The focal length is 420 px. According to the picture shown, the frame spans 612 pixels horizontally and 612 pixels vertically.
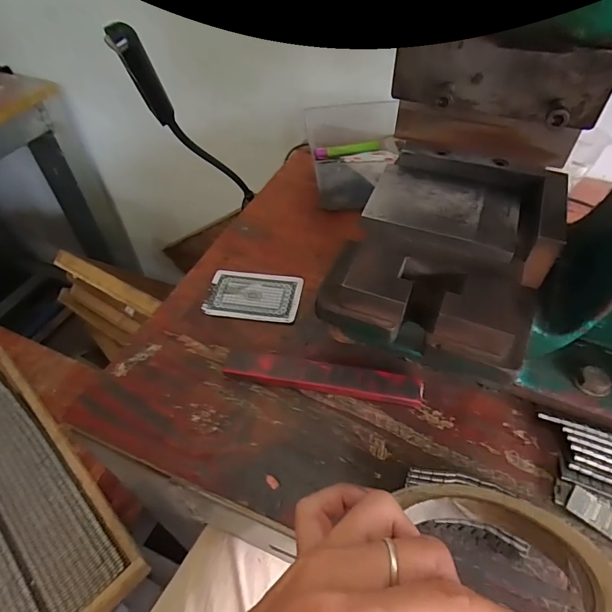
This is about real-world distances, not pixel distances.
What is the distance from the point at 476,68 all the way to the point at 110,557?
51.8 centimetres

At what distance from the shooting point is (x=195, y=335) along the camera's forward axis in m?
0.365

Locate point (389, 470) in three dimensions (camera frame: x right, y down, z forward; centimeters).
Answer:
(5.7, 11.2, 28.8)

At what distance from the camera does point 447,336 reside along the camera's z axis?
0.256 m

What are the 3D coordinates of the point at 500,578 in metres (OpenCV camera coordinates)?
(0.113, 0.159, 0.246)

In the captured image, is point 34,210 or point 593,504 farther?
point 34,210

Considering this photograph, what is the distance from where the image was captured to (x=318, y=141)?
21.02 inches

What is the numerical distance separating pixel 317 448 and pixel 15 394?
457 mm

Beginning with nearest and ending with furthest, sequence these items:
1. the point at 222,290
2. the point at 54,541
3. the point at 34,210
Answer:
the point at 222,290 → the point at 54,541 → the point at 34,210

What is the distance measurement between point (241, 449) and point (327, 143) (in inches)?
15.73

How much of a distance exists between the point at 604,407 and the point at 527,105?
21.4 centimetres

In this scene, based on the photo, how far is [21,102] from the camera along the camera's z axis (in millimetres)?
688

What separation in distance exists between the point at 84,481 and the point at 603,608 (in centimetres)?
48.5

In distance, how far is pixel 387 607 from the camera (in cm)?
12.5

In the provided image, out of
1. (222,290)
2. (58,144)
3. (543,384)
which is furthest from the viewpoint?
(58,144)

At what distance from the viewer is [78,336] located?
991 mm

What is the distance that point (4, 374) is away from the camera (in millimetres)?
579

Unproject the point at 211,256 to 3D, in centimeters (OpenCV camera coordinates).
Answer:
(-9.6, -5.0, 42.8)

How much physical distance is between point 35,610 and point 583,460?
0.496m

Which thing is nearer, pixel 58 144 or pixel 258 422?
pixel 258 422

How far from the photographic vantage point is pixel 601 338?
0.317 meters

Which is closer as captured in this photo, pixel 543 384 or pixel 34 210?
pixel 543 384

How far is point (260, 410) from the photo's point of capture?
31.7cm
